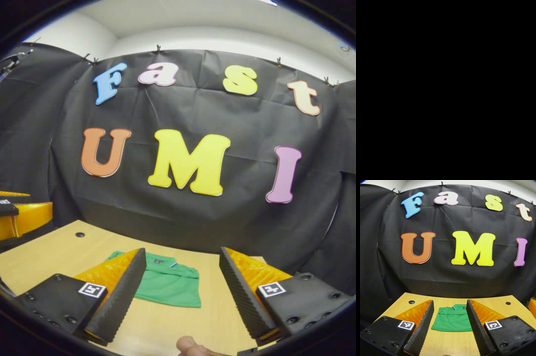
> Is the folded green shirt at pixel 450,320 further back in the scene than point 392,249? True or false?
false
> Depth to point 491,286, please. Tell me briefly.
Close to 71 centimeters.
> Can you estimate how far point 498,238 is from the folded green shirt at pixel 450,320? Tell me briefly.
They're about 79 centimeters apart.
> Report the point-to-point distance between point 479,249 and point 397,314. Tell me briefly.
I get 83 centimeters.
